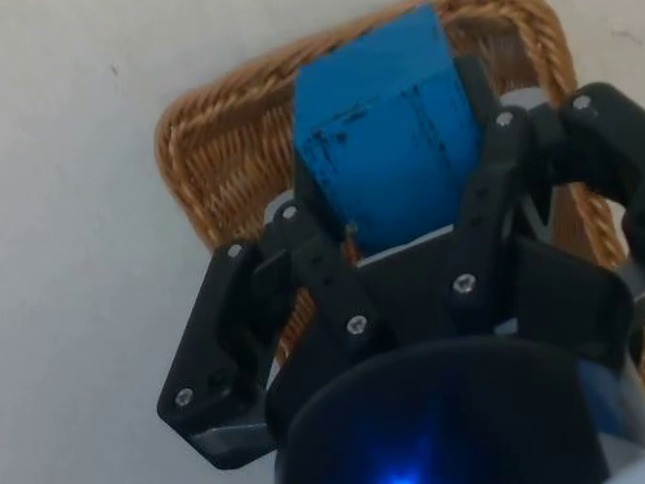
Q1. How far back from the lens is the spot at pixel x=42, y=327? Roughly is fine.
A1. 21 in.

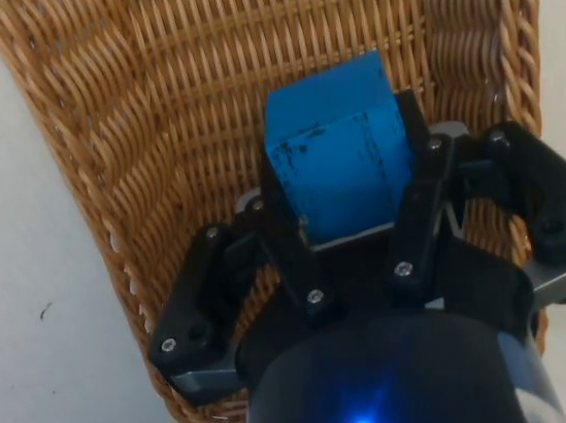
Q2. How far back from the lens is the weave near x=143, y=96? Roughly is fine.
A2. 11 in.

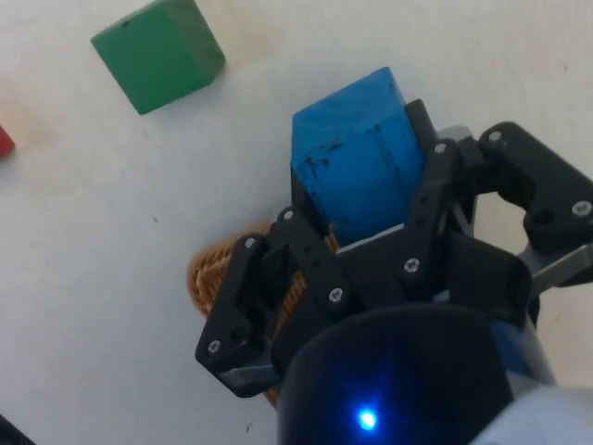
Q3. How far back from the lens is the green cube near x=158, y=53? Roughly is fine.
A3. 12 in.

